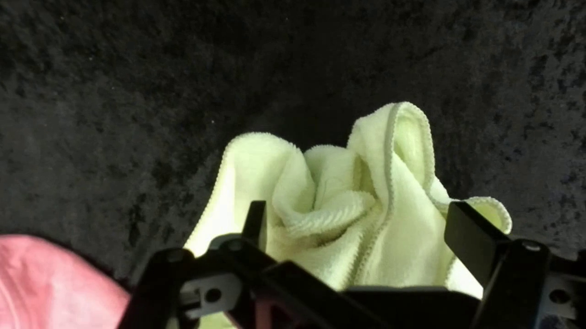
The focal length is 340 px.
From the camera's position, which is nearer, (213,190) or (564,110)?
(213,190)

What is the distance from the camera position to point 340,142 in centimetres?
22.2

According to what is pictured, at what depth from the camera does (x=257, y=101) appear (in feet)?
0.695

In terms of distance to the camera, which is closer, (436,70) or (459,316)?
(459,316)

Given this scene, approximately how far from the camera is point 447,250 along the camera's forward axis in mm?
161

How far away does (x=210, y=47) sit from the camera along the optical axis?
0.667 feet

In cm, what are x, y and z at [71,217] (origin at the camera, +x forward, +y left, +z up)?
(20.8, 13.8, -3.1)

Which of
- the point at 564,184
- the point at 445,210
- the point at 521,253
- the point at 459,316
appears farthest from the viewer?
the point at 564,184

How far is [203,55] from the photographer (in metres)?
0.203

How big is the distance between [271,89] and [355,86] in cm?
5.4

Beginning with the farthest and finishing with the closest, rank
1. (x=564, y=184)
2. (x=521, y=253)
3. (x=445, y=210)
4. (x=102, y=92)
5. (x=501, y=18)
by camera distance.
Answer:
1. (x=564, y=184)
2. (x=501, y=18)
3. (x=102, y=92)
4. (x=445, y=210)
5. (x=521, y=253)

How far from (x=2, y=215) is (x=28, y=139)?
1.96 inches

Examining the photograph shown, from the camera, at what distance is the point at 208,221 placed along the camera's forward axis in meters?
0.210

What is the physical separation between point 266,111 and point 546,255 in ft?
0.517

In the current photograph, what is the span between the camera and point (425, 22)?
21.6 centimetres

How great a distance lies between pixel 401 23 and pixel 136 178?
0.195m

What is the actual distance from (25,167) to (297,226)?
0.553ft

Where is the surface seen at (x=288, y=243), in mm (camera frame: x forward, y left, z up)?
(169, 3, -39)

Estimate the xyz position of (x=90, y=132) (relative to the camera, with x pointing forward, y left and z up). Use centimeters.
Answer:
(20.3, 12.3, 2.1)

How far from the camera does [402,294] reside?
94 mm

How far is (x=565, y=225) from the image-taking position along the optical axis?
0.817 ft

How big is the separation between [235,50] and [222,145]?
5.9cm

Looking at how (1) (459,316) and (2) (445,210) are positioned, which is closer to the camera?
(1) (459,316)
